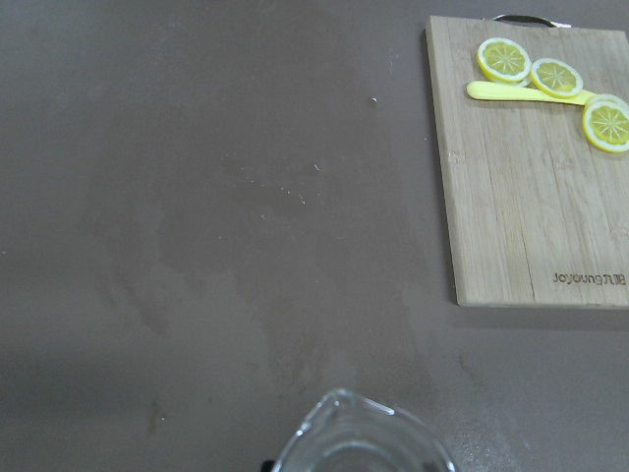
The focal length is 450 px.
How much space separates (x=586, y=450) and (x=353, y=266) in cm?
24.3

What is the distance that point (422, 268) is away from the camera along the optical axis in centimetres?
41.5

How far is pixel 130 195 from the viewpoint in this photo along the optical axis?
413mm

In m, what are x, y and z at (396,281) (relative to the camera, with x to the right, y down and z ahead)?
(0.073, 0.042, 0.409)

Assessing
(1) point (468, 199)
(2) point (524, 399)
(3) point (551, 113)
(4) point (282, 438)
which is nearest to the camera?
(4) point (282, 438)

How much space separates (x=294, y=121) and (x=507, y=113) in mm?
221

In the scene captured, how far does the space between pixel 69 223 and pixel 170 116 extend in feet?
0.455

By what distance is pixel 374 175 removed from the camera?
44.7cm

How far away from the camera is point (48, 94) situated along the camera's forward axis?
44.3 cm

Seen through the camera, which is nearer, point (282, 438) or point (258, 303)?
point (282, 438)

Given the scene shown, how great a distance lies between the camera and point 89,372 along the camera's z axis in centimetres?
35.5

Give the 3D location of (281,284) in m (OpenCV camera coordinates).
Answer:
(-0.030, 0.044, 0.397)

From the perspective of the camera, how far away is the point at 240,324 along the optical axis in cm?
38.0

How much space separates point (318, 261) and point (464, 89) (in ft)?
0.796

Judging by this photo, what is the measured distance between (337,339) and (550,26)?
17.93 inches

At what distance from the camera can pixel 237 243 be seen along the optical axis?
0.407m

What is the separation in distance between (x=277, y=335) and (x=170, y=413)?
0.101m

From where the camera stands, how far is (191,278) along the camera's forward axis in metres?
0.391

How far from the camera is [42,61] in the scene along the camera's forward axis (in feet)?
1.497

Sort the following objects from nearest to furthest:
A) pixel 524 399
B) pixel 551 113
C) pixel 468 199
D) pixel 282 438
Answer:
pixel 282 438, pixel 524 399, pixel 468 199, pixel 551 113

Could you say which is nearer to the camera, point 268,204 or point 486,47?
point 268,204

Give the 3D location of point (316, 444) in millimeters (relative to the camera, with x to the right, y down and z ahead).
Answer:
(1, 162, 350)

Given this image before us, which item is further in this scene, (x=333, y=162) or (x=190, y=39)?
(x=190, y=39)
